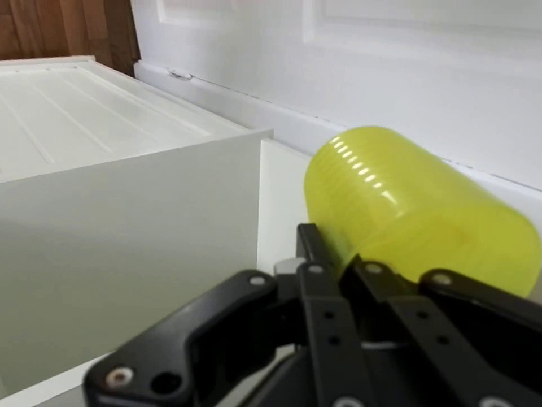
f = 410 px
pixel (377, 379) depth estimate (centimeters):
8.8
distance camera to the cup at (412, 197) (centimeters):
14.5
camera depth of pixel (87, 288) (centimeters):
46.6
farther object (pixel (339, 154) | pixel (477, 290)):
pixel (339, 154)
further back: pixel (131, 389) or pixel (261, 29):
pixel (261, 29)
